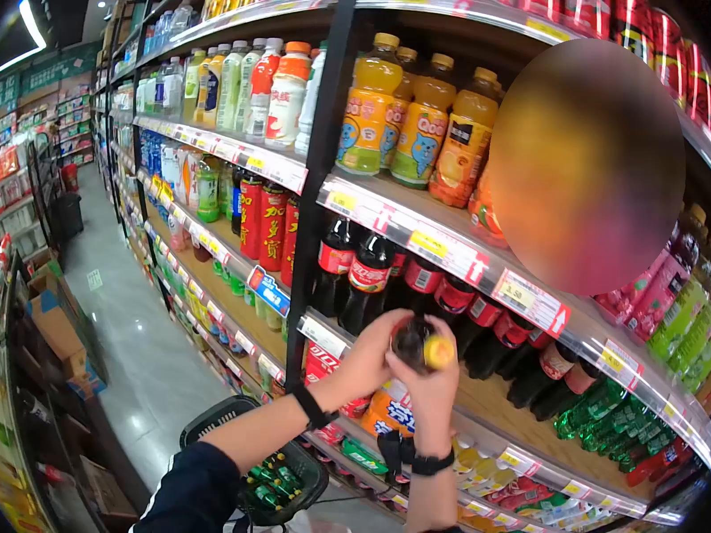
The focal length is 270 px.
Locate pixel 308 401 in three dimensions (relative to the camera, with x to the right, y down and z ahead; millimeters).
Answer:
(-57, 164, 300)

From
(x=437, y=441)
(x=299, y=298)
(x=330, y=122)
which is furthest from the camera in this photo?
(x=299, y=298)

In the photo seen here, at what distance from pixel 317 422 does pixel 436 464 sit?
0.16m

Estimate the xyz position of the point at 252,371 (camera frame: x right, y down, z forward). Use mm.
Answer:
(-400, 411, 962)

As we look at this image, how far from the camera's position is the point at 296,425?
28.4cm

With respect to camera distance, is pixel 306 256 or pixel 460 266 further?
pixel 306 256

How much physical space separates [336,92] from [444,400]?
39.9cm

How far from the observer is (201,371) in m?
1.39

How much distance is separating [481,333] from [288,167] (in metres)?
0.42

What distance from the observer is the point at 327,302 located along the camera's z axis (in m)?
0.50

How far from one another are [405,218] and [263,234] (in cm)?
34.1

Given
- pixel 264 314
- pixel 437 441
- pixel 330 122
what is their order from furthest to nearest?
pixel 264 314
pixel 330 122
pixel 437 441

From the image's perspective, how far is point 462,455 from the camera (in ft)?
1.56

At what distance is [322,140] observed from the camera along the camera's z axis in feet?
1.09

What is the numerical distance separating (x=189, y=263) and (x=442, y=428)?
1124mm

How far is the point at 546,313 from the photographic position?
25.2cm

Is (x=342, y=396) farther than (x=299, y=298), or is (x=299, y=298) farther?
(x=299, y=298)

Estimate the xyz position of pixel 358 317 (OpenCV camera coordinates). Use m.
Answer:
(0.005, 0.090, 0.476)

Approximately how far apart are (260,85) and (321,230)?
0.943 ft

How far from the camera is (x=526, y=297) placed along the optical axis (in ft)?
0.86

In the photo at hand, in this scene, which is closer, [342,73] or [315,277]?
[342,73]

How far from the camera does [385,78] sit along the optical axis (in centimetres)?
28.3

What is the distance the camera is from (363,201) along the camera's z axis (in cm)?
34.6
